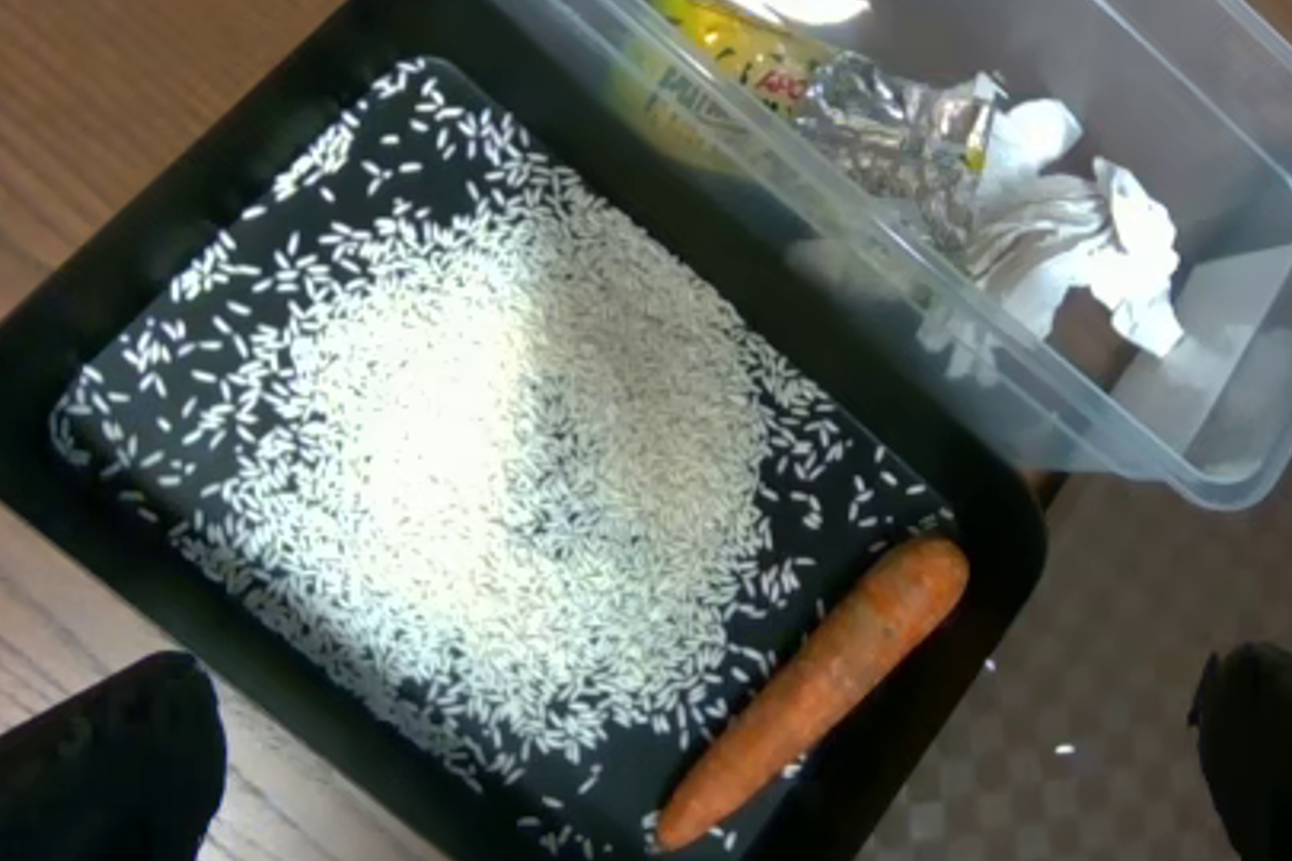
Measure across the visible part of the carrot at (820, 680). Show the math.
True size ~ 12.7 cm
Endpoints: (661, 841), (956, 545)
Size in pixels = sqrt((956 - 661)**2 + (841 - 545)**2) = 418 px
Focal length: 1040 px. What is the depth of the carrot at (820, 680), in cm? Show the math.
Depth = focal length * true size / size in pixels = 1040 * 12.7 / 418 = 31.6 cm
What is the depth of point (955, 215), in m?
0.334
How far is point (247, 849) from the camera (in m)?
0.290
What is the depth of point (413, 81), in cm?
33.4
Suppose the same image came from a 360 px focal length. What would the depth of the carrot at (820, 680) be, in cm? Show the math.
Depth = focal length * true size / size in pixels = 360 * 12.7 / 418 = 10.9 cm
